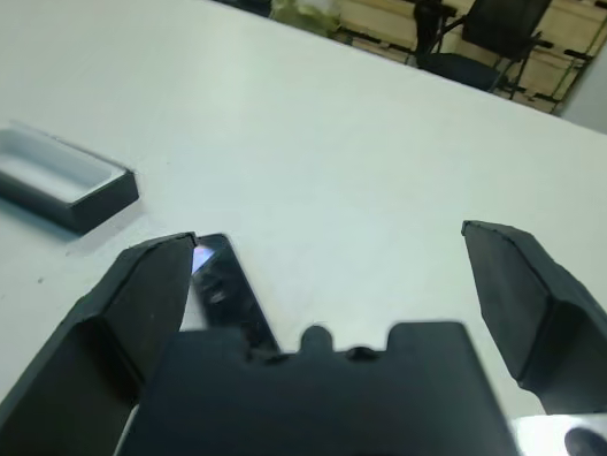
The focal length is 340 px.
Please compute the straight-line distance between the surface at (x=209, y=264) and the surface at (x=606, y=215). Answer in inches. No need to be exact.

15 in

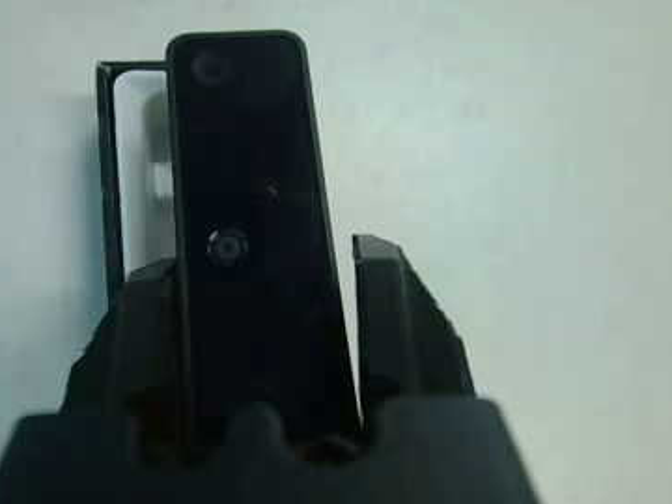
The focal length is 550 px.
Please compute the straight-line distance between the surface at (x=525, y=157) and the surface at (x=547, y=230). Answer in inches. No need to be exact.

1 in

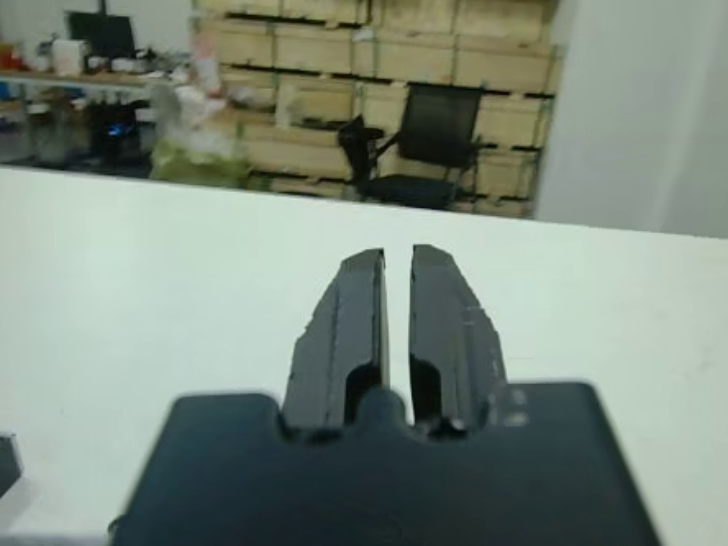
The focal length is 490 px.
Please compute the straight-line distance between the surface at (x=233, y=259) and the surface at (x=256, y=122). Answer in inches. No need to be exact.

87 in

